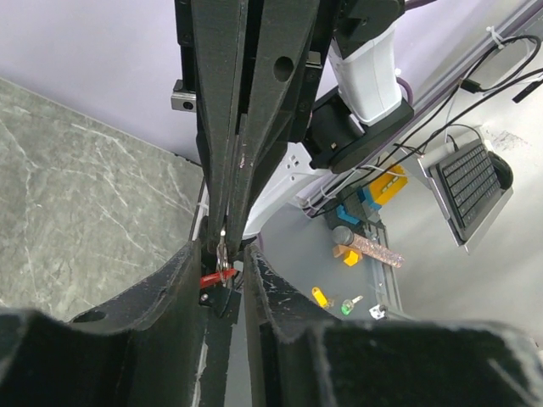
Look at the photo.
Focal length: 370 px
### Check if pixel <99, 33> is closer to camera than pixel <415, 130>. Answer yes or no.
yes

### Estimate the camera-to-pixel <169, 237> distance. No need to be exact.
Looks like 722 mm.

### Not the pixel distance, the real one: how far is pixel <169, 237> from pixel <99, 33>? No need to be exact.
Estimated: 425 mm.

